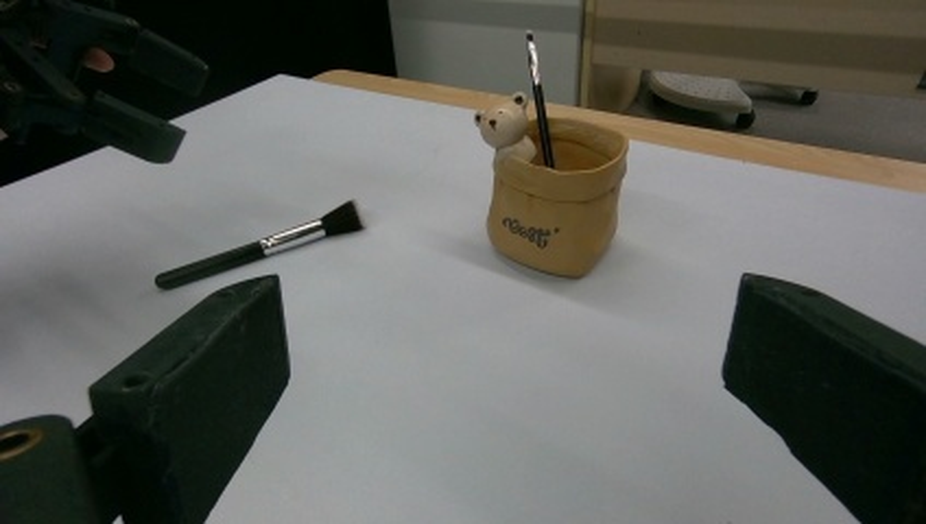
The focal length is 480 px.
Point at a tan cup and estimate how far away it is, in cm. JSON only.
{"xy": [551, 223], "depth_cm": 27.5}
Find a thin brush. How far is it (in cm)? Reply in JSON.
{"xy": [339, 223], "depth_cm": 35.4}
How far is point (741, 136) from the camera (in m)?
0.47
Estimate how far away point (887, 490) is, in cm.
6.2
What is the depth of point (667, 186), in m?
0.37
